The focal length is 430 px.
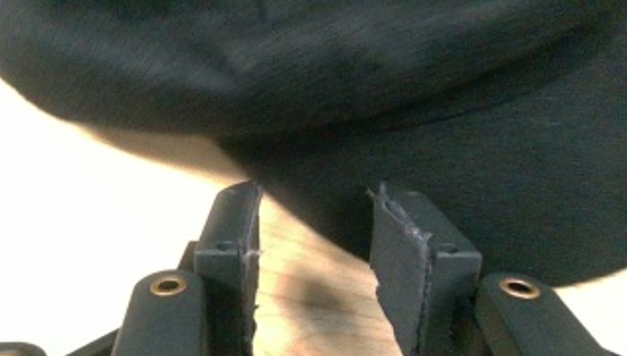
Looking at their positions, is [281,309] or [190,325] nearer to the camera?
[190,325]

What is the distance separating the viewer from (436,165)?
5.94 inches

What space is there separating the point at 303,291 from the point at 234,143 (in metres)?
0.059

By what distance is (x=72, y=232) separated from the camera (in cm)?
13.7

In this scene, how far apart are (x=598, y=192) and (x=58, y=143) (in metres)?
0.192

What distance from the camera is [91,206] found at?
0.466ft

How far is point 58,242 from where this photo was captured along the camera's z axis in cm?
13.5

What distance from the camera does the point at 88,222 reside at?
139mm

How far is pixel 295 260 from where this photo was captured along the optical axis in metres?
0.136

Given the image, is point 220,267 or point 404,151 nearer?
point 220,267

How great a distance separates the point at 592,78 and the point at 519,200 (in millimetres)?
61

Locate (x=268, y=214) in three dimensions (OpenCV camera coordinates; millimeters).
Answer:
(-16, 12, 144)

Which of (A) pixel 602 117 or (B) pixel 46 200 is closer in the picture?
(B) pixel 46 200

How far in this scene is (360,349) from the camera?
12.3cm

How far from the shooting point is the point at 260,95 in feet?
0.407

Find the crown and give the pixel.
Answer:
(271, 30)

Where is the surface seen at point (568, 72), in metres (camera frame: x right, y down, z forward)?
(0.094, -0.039, 0.170)

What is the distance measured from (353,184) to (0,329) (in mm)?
117
